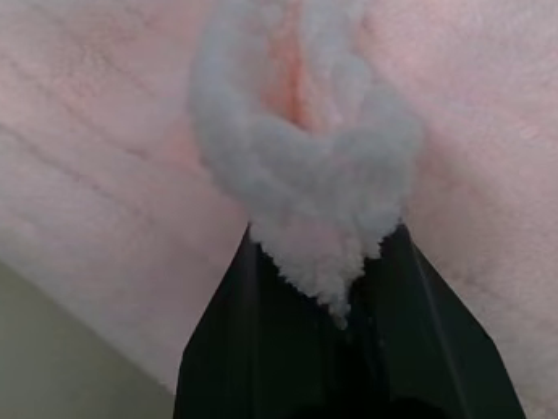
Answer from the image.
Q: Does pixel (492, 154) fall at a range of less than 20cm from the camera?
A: yes
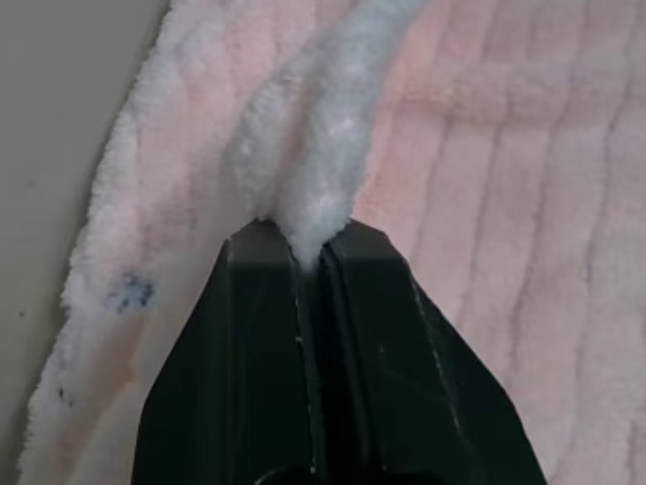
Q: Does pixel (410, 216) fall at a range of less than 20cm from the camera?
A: yes
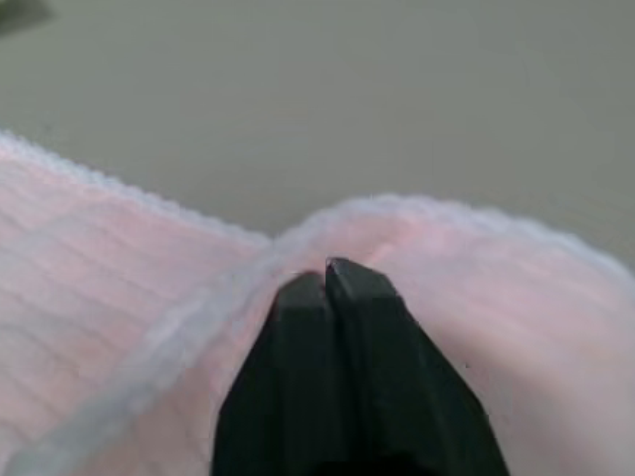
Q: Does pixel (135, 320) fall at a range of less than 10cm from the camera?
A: no
